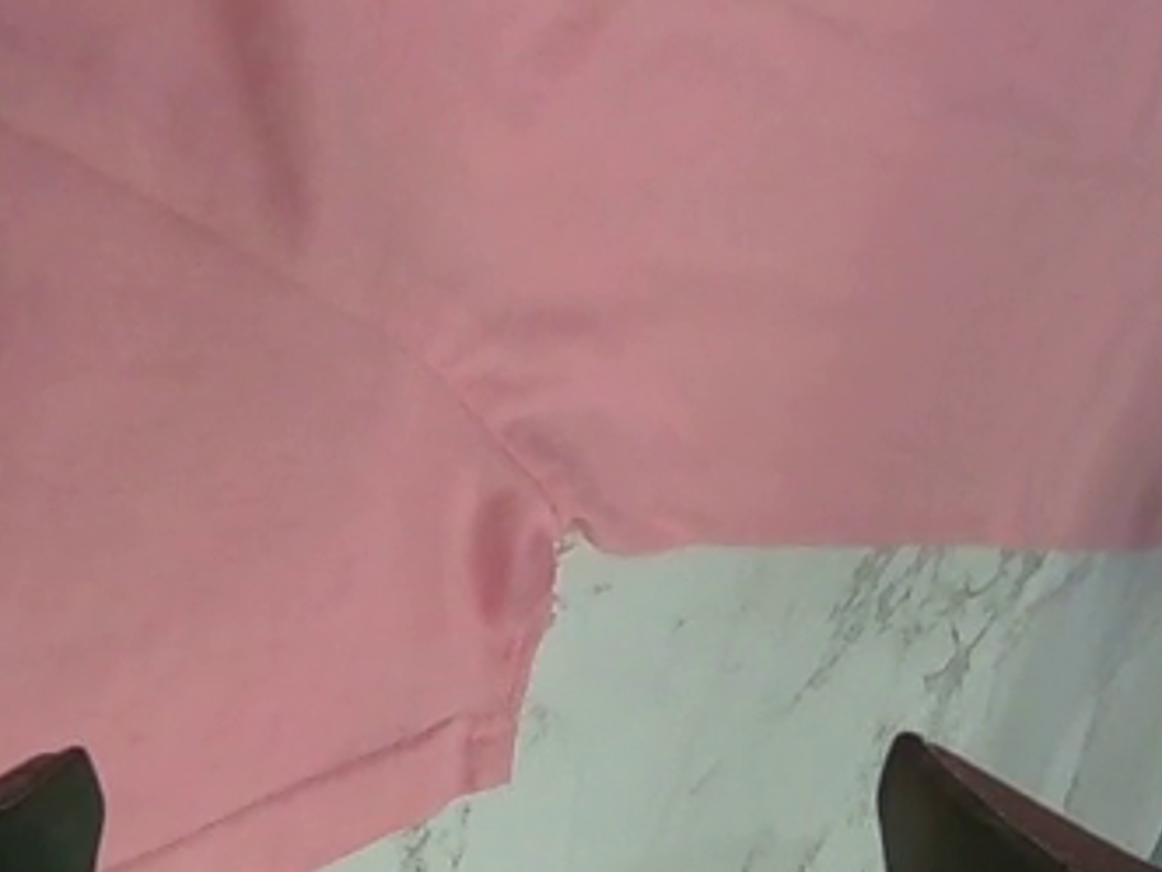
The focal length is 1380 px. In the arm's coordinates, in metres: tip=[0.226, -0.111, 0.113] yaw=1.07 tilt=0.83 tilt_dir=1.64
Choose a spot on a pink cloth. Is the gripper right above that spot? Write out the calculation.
Pink cloth: pixel (106, 218)
Where the gripper would land: (41, 491)
Gap right in the picture ≈ 0.017 m
Gap up in the picture ≈ 0.040 m
Picture right, in the arm's axes = (cos(yaw), sin(yaw)) = (cos(1.07), sin(1.07)) = (0.480, 0.877)
Picture up, in the arm's axes = (-sin(yaw), cos(yaw)) = (-0.877, 0.480)
Move = gap right × picture right + gap up × picture up = 0.017 × (0.480, 0.877) + 0.040 × (-0.877, 0.480) = (-0.027, 0.034) m
New position = tip + move = (0.226, -0.111) + (-0.027, 0.034) = (0.199, -0.077) m
Length of the move = √((-0.027)² + 0.034²) = 0.043 m
Lined up (within 0.02 m)? 0.043 ≥ 0.02, so no
